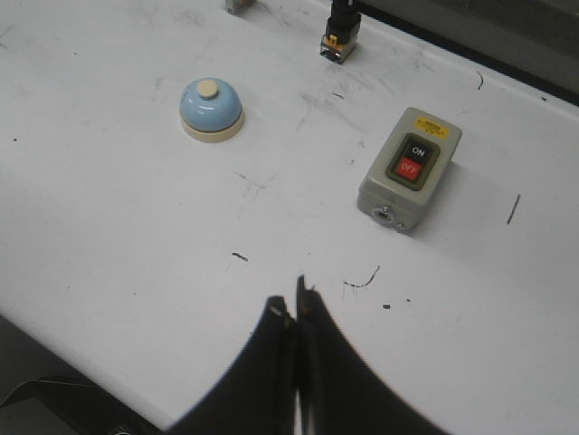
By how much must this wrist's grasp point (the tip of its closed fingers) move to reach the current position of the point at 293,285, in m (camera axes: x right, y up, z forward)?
(0.003, -0.034, 0.257)

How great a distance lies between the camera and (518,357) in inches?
13.99

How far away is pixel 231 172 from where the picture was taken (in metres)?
0.42

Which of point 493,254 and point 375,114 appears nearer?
point 493,254

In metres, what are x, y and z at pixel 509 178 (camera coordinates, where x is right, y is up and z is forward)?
(0.217, 0.027, 0.437)

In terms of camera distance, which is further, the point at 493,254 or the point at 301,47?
the point at 301,47

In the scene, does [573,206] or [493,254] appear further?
[573,206]

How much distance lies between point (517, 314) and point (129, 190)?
13.81 inches

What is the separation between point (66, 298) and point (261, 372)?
1.076ft

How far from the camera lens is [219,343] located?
1.137 ft

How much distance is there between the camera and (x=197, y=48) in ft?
1.64

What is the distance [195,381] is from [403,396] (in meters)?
0.16

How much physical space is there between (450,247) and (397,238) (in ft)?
0.16

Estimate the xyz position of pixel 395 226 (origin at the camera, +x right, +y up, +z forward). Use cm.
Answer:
(9.7, -1.7, 39.7)

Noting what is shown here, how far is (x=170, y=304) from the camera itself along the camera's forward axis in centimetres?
35.8

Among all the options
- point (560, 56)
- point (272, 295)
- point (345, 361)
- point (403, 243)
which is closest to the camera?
point (345, 361)

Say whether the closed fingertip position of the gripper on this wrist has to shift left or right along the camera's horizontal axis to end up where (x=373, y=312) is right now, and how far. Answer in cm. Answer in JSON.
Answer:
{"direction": "right", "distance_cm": 6.8}

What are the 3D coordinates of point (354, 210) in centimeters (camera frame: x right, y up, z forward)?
(6.2, -0.3, 41.1)

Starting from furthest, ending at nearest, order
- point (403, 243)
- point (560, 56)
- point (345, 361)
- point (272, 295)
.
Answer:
point (560, 56)
point (403, 243)
point (272, 295)
point (345, 361)

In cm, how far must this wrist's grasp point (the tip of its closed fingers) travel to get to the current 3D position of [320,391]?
4.5

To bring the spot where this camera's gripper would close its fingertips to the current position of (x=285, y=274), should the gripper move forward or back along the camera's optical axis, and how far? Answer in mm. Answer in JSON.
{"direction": "forward", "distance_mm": 261}

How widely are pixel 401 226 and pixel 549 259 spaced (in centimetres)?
13.6

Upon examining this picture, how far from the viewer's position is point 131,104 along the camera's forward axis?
45.5 cm

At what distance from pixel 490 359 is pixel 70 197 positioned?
1.242ft

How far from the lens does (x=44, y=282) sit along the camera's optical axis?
36.0 cm

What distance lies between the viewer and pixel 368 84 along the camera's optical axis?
1.598 feet

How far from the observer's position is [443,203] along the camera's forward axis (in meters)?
0.42
